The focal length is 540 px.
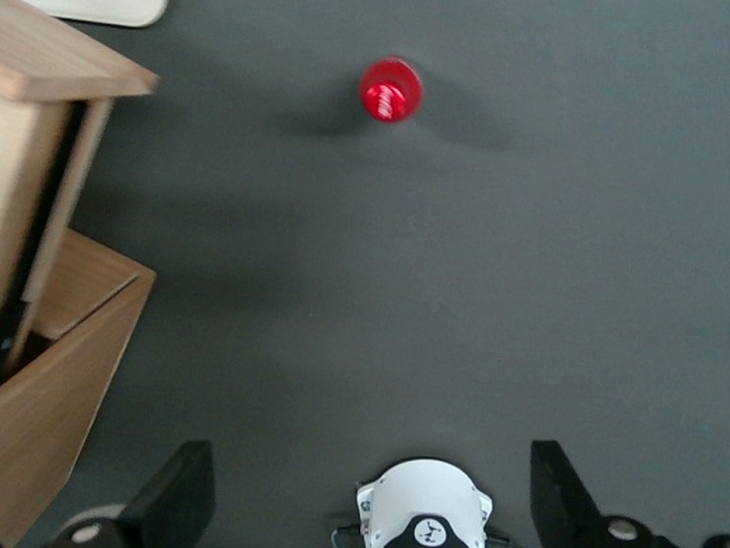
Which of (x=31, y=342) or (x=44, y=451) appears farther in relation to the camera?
(x=44, y=451)

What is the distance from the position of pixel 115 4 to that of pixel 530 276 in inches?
20.37

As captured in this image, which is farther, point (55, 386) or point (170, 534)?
point (55, 386)

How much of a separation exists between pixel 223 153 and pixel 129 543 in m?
0.523

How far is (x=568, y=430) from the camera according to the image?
69.9 cm

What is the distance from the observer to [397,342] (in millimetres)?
662

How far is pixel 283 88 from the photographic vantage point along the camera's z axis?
55.2 cm

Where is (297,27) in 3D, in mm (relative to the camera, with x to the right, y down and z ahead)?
(-65, -242, 528)

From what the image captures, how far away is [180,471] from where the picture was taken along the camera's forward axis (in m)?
0.126

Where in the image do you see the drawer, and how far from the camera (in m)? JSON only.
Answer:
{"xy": [2, 167], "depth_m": 0.316}

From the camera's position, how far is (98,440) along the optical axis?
751 mm

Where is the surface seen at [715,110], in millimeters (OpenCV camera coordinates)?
(361, -169, 527)

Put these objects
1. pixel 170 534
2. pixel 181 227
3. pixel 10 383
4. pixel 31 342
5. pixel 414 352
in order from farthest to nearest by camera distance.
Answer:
1. pixel 414 352
2. pixel 181 227
3. pixel 31 342
4. pixel 10 383
5. pixel 170 534

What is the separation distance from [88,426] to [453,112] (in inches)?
23.28

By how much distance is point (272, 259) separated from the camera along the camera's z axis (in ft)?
2.067

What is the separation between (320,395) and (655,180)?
472 millimetres

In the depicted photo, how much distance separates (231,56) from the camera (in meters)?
0.544

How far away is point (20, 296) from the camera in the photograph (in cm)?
41.2
